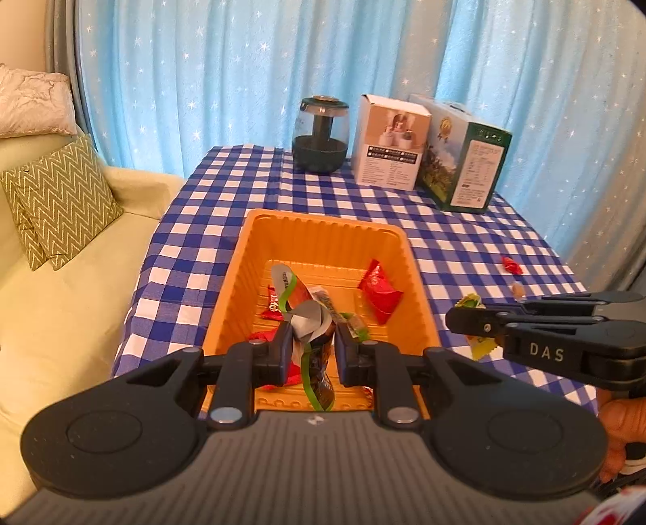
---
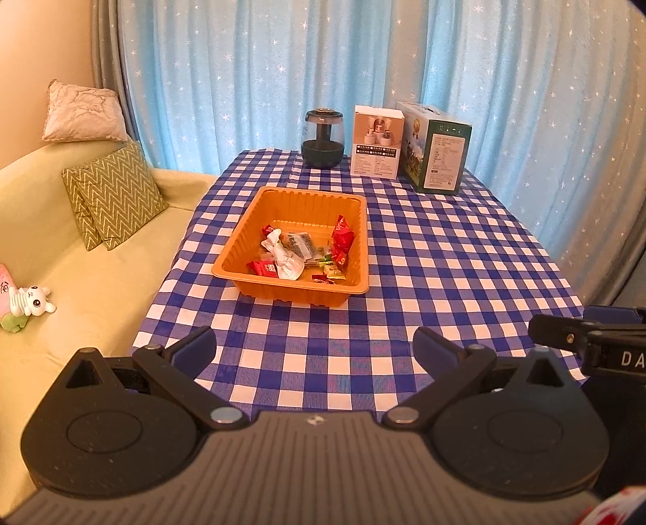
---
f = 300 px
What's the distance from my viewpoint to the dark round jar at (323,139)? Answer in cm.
81.3cm
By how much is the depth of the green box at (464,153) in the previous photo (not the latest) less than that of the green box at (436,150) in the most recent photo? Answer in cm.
16.5cm
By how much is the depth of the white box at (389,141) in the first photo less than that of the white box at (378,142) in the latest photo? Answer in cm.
17.8cm
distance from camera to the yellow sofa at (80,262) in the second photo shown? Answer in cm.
95.4cm
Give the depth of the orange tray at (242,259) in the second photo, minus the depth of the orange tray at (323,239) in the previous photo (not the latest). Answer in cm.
6.6cm
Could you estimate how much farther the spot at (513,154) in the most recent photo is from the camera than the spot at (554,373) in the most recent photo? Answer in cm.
82.0cm
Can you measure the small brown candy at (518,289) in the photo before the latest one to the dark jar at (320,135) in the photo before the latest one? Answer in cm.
49.5cm
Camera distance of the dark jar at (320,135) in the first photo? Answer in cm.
61.3cm
